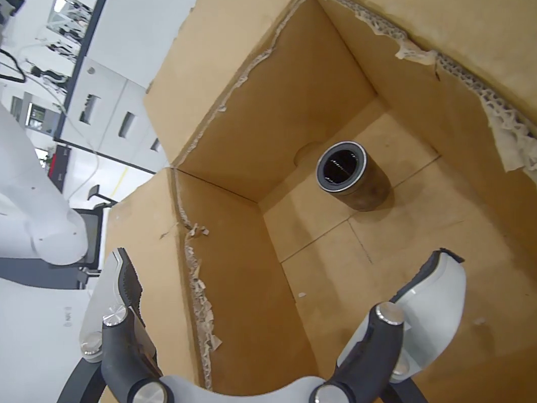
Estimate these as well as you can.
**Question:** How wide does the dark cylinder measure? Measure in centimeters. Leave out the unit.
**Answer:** 4.9

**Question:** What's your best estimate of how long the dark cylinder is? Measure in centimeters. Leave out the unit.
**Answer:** 8.0

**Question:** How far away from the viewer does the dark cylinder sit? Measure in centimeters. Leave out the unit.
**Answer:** 25.9

